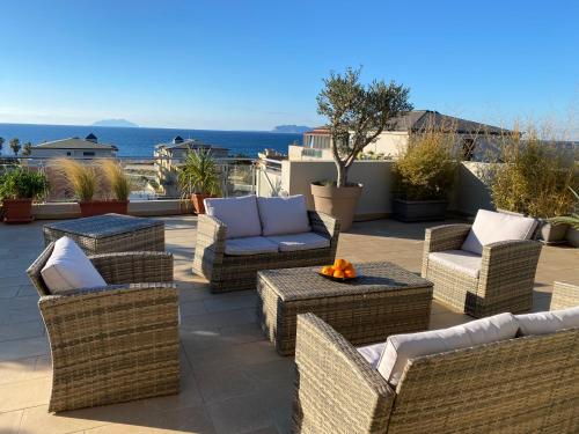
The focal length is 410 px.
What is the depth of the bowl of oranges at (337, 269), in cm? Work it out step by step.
Edge pixels: (318, 272), (356, 272)
Physical span ≈ 26.1 cm
Apparent span = 356 − 318 = 38 px
Depth = focal length × physical span / apparent span = 410 × 26.1 / 38 = 281.6 cm
